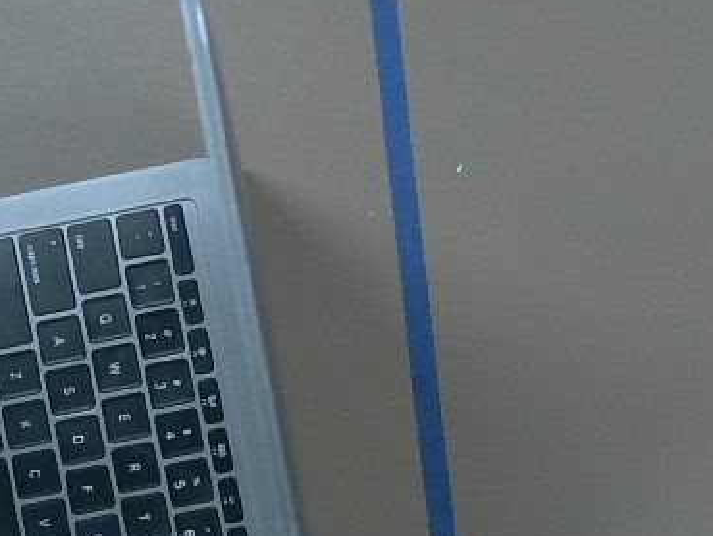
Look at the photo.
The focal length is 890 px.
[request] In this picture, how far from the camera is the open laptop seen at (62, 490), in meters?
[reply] 0.336
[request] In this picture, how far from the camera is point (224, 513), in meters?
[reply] 0.338
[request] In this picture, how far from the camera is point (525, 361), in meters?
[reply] 0.347
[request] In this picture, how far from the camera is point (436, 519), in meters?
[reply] 0.343
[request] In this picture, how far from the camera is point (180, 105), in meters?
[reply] 0.347
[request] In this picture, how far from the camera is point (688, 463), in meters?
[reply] 0.345
